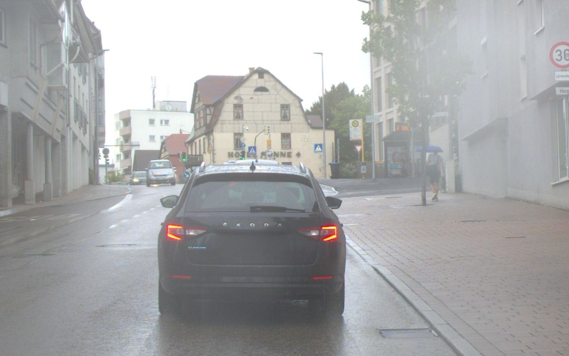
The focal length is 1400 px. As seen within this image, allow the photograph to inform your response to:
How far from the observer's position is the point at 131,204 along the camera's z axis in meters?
12.1

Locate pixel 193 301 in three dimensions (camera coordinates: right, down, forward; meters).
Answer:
(-0.79, 1.07, 12.15)

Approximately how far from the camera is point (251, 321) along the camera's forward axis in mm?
12129

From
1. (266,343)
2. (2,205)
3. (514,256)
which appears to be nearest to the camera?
(266,343)

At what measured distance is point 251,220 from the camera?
40.0 ft

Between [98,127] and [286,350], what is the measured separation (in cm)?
6556

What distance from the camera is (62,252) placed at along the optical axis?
2396cm

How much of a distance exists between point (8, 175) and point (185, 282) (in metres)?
46.0

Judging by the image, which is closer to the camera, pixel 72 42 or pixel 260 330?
pixel 260 330

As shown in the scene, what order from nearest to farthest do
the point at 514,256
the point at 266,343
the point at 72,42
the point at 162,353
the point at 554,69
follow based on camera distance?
the point at 162,353 < the point at 266,343 < the point at 514,256 < the point at 554,69 < the point at 72,42

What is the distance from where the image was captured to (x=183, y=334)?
12206 mm

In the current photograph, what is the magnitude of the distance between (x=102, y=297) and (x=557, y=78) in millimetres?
22107

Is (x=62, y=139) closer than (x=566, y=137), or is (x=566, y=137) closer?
(x=566, y=137)

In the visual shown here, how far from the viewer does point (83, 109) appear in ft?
213

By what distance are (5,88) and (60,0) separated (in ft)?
13.6

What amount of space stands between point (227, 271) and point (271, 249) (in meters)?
0.43

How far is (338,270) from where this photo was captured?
40.1 feet

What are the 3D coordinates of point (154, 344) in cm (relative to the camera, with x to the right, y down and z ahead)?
(-111, 141, 1191)

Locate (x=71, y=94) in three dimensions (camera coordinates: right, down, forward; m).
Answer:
(-8.92, -3.44, 58.36)

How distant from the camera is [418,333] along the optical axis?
12713mm

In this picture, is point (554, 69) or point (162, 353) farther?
point (554, 69)

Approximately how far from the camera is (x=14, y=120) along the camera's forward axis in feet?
162

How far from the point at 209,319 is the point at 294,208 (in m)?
1.21
